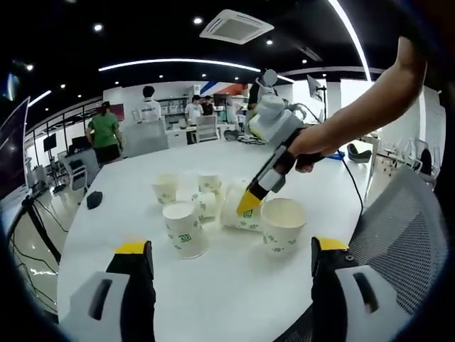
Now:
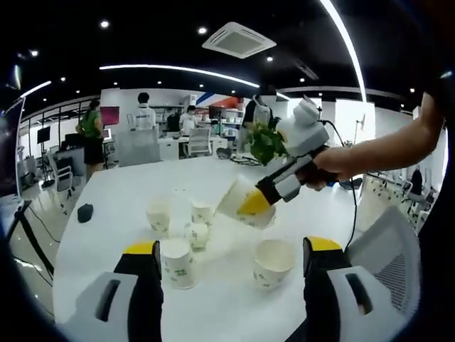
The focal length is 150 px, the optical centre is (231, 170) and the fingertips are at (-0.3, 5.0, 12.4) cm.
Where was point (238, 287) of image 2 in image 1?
[247, 254]
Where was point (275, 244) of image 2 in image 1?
[284, 202]
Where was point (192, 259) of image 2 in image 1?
[196, 222]
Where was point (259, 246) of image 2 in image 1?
[266, 204]
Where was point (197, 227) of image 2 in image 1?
[205, 198]
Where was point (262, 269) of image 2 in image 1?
[271, 228]
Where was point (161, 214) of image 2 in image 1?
[168, 184]
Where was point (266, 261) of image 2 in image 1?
[276, 218]
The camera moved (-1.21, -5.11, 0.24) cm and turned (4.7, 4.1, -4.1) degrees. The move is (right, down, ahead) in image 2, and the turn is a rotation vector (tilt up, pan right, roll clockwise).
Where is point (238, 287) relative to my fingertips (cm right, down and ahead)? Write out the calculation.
Same point in image 1: (247, 254)
Lens distortion: too large to triangulate
Depth ≈ 21.4 cm
Right of the camera ≈ 1.4 cm
Down from the camera ≈ 21.5 cm
From the fingertips = (right, down, depth) - fingertips = (1.4, 21.5, 21.4) - (-0.3, 5.0, 12.4) = (1.7, 16.5, 9.0) cm
Between the fingers? no
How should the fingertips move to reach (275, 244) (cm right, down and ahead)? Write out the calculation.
Same point in image 1: (284, 202)
Lens distortion: too large to triangulate
Depth ≈ 22.5 cm
Right of the camera ≈ 7.5 cm
Down from the camera ≈ 12.6 cm
From the fingertips = (right, down, depth) - fingertips = (7.5, 12.6, 22.5) - (-0.3, 5.0, 12.4) = (7.8, 7.6, 10.1) cm
Between the fingers? no
